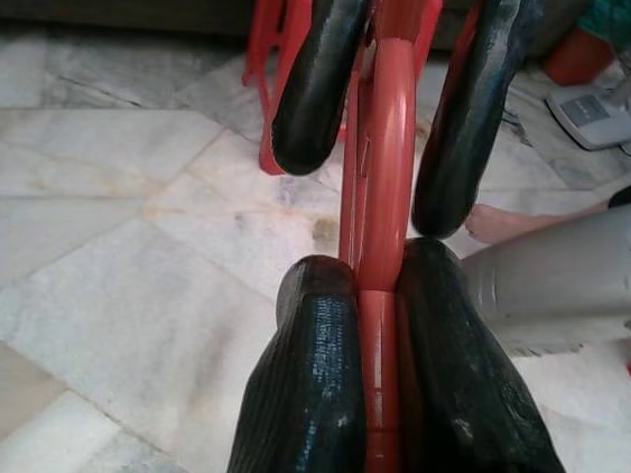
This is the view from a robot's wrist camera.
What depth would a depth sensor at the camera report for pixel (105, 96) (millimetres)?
roughly 1076 mm
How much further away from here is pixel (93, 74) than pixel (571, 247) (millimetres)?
roughly 816 mm
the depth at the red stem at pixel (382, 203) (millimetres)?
roughly 84 mm
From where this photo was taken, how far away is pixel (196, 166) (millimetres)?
roughly 1021 mm
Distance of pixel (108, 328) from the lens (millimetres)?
roughly 813 mm
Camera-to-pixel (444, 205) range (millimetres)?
roughly 104 mm
